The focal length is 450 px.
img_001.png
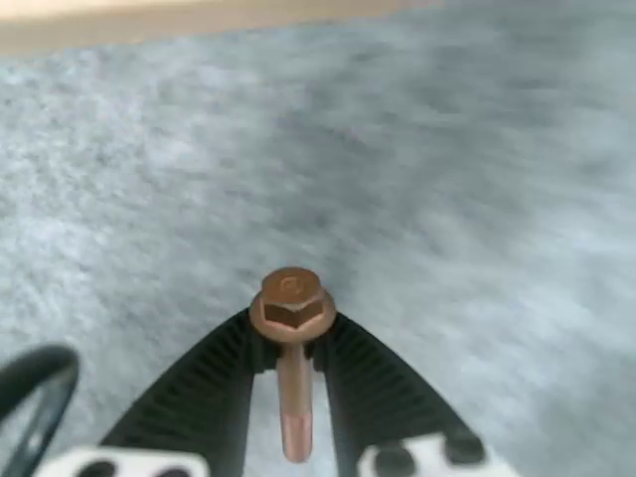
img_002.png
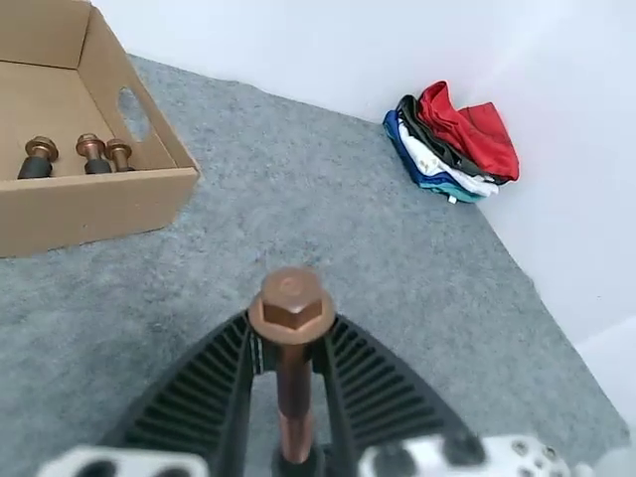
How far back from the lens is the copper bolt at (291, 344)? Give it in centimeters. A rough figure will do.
11 cm
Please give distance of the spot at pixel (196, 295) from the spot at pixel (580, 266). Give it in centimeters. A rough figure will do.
54 cm
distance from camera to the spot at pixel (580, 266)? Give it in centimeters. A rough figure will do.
63 cm
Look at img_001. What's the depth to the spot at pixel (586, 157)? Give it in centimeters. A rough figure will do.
14 cm
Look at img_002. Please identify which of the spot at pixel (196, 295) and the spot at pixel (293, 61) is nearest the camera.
the spot at pixel (196, 295)
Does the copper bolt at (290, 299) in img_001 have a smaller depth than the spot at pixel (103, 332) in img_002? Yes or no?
yes
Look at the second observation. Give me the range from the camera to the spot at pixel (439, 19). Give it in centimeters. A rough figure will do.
60 cm
